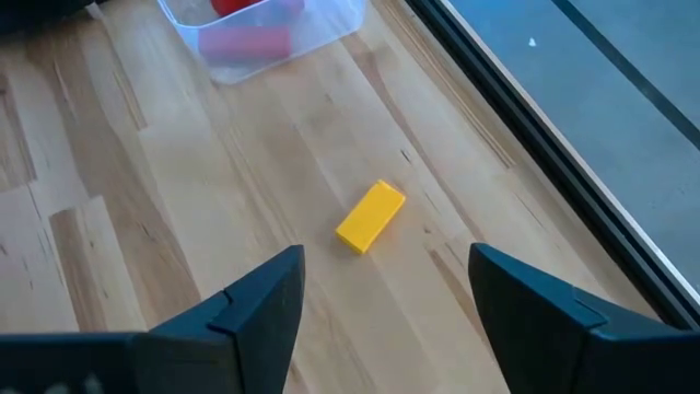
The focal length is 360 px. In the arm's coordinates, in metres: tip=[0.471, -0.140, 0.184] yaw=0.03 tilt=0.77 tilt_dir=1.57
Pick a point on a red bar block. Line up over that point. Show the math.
Red bar block: pixel (230, 44)
Spot straight below the gripper: (364, 316)
Gap right in the picture ≈ -0.118 m
Gap up in the picture ≈ 0.219 m
Picture right, in the arm's axes = (cos(yaw), sin(yaw)) = (cos(0.03), sin(0.03)) = (1.000, 0.030)
Picture up, in the arm's axes = (-sin(yaw), cos(yaw)) = (-0.030, 1.000)
Move = gap right · picture right + gap up · picture up = -0.118 · (1.000, 0.030) + 0.219 · (-0.030, 1.000) = (-0.125, 0.215) m
New position = tip + move = (0.471, -0.140) + (-0.125, 0.215) = (0.346, 0.075) m
Distance to move = √((-0.125)² + 0.215²) = 0.249 m
Lined up to begin with (within 0.02 m)? 0.249 ≥ 0.02, so no
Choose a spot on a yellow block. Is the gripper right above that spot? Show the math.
Yellow block: pixel (365, 222)
Spot straight below the gripper: (364, 316)
Gap right in the picture ≈ 0.000 m
Gap up in the picture ≈ 0.073 m
Picture right, in the arm's axes = (cos(yaw), sin(yaw)) = (cos(0.03), sin(0.03)) = (1.000, 0.030)
Picture up, in the arm's axes = (-sin(yaw), cos(yaw)) = (-0.030, 1.000)
Move = gap right · picture right + gap up · picture up = 0.000 · (1.000, 0.030) + 0.073 · (-0.030, 1.000) = (-0.002, 0.073) m
New position = tip + move = (0.471, -0.140) + (-0.002, 0.073) = (0.469, -0.067) m
Distance to move = √((-0.002)² + 0.073²) = 0.073 m
Lined up (within 0.02 m)? 0.073 ≥ 0.02, so no
